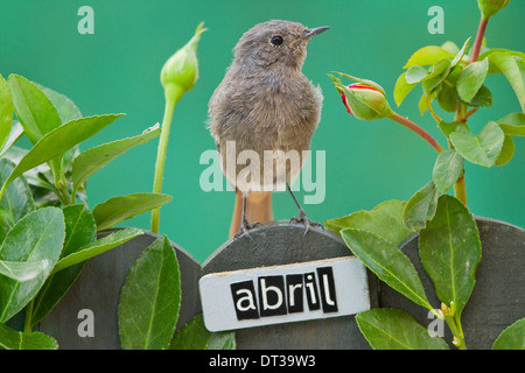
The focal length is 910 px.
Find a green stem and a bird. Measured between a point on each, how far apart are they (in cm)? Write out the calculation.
Green stem: at (163, 145), depth ≈ 48.5 cm
Bird: at (266, 115), depth ≈ 48.6 cm
Difference in the image plane ≈ 5.7 cm
Depth difference = 48.6 − 48.5 = 0.1 cm
Straight-line distance = √(difference in the image plane² + depth difference²) = √(5.7² + 0.1²) = 5.7 cm
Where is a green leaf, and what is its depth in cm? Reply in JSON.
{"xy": [450, 252], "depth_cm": 42.9}
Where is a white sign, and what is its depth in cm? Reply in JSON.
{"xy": [284, 294], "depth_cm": 44.4}
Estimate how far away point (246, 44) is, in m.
0.504
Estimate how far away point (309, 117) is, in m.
0.497
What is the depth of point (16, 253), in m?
0.415
